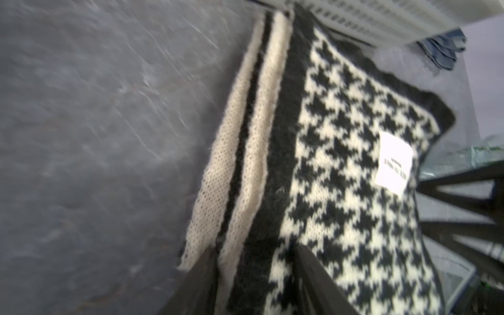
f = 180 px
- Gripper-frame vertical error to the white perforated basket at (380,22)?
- For the arm to point straight at the white perforated basket at (380,22), its up/down shift in the gripper's own frame is 4.6 inches up.
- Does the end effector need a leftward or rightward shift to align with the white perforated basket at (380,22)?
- Confirmed: right.
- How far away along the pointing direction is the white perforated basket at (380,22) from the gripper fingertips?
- The white perforated basket at (380,22) is 5.4 inches ahead.
